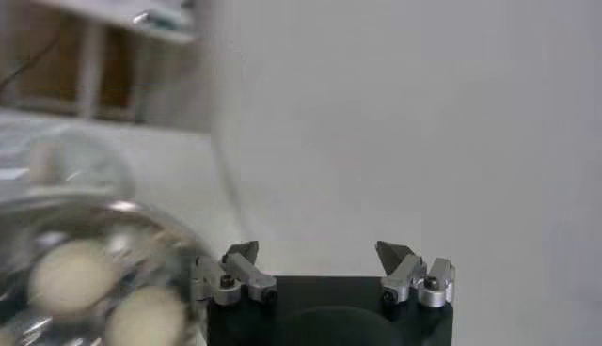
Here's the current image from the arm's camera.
Looking through the camera, point (261, 55) is about 726 millimetres away.
Judging by eye, point (569, 114) is 267 millimetres from the camera.
As the crow flies, point (569, 114) to point (465, 196) is 117 millimetres.
Point (465, 196) appears at a camera distance of 337 millimetres.
Depth-wise, of point (577, 34) and point (252, 55), the nearer is point (577, 34).
Point (580, 267) lies at roughly 254 millimetres from the camera.
From the lens, point (577, 291) is about 255 millimetres away.
